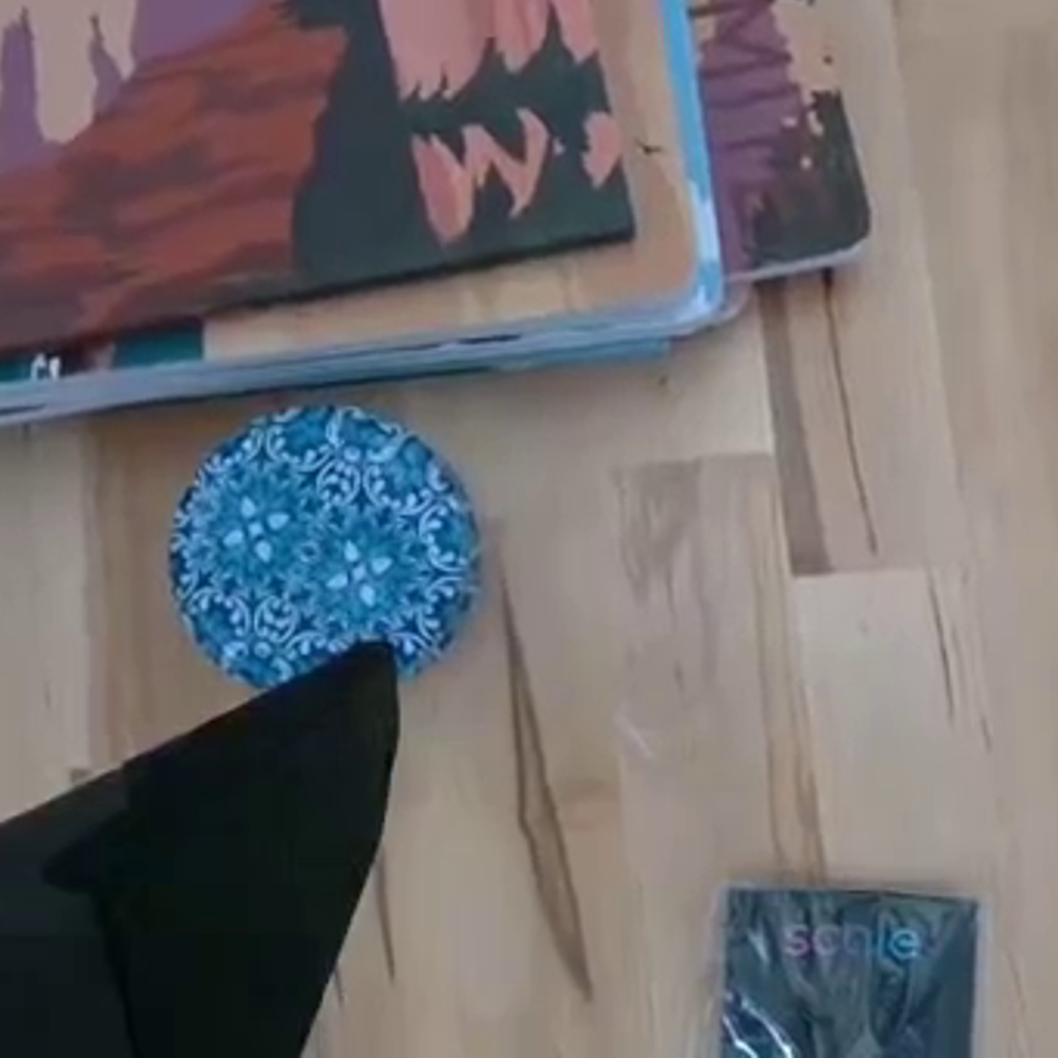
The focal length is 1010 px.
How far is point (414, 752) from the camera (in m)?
0.240
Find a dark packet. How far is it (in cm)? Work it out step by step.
Pixel: (848, 978)
Edge pixels: (724, 972), (975, 972)
Apparent size = 975 - 724 = 251 px
Actual size ≈ 5.7 cm
Depth = focal length × actual size / apparent size = 1010 × 5.7 / 251 = 22.9 cm
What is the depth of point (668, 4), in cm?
23.2
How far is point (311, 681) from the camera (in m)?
0.092
